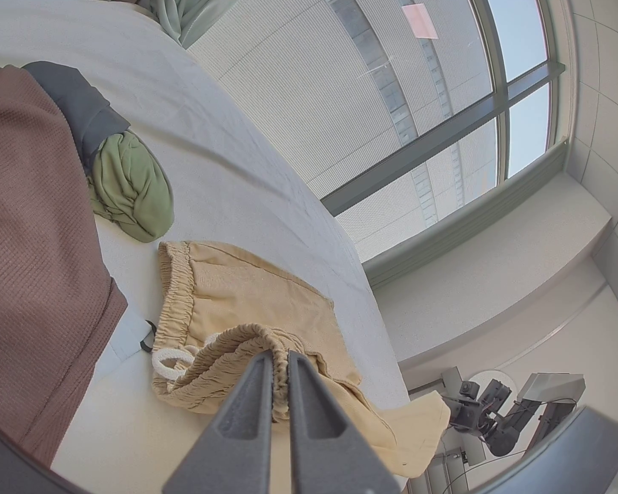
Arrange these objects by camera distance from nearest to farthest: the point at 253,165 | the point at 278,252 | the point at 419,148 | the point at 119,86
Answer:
the point at 119,86 → the point at 278,252 → the point at 253,165 → the point at 419,148

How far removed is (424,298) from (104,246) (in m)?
2.30

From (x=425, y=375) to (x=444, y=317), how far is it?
814 mm

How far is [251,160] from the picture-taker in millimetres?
624

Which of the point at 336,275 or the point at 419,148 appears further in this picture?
the point at 419,148

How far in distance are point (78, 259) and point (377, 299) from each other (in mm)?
2329

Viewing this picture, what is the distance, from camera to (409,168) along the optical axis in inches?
55.77

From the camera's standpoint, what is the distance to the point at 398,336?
6.405ft

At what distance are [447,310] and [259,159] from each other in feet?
6.66

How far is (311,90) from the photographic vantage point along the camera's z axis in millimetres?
1037

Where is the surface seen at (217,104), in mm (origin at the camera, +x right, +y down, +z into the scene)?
(-295, -485, 615)

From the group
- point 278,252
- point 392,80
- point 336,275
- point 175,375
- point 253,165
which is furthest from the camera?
point 392,80

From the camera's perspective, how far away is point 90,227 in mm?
123

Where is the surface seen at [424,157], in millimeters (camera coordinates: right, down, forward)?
(800, -591, 1369)

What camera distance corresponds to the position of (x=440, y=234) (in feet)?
5.97

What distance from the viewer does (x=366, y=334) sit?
79.5cm

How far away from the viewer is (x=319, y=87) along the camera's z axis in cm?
103.4

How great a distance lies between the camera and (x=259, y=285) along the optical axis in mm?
327

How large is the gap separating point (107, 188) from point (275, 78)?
3.704ft

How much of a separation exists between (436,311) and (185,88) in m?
2.31

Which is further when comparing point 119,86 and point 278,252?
point 278,252

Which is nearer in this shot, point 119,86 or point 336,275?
point 119,86

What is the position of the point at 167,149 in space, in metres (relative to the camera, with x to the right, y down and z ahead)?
(-0.225, -0.158, 0.290)
